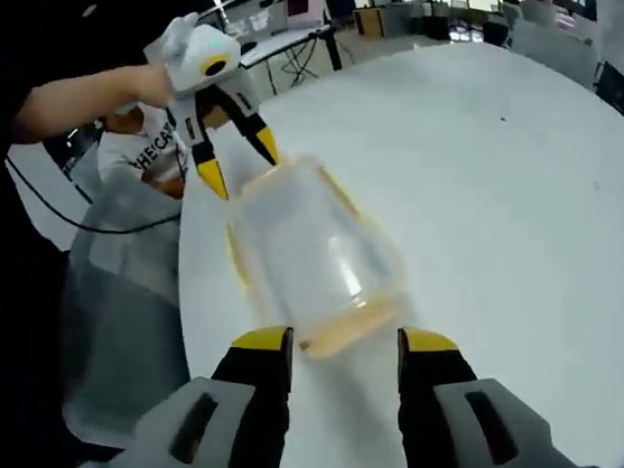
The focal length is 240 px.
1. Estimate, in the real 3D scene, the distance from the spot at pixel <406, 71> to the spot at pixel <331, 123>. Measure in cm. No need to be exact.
About 30 cm apart.
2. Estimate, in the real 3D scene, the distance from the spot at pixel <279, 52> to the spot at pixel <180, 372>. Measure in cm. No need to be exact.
About 73 cm apart.
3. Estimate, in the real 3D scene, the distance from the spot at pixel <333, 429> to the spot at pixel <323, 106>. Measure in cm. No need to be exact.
About 54 cm apart.
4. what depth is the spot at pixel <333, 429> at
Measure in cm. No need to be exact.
I'd say 15 cm.
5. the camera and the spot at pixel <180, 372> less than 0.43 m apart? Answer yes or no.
yes
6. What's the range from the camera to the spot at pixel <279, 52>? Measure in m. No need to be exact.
The camera is 0.50 m from the spot at pixel <279, 52>.
